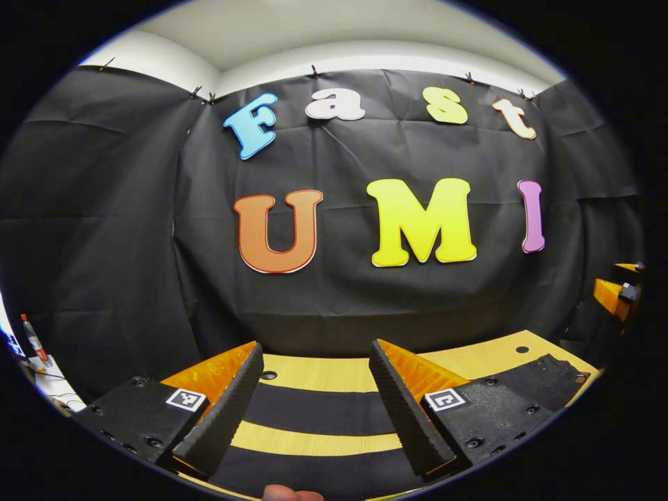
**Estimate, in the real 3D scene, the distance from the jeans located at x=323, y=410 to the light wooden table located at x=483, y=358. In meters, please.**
Roughly 0.466 meters.

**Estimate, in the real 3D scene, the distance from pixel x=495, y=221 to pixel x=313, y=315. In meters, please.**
Roughly 0.605 meters.

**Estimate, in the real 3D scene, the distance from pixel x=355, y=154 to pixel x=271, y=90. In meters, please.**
Roughly 0.516 meters.

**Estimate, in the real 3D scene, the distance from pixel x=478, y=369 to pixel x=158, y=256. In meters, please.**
Roughly 0.995 meters.

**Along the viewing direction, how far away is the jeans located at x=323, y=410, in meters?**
0.310 meters from the camera.

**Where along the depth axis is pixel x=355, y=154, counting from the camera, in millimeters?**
Maybe 587 millimeters.

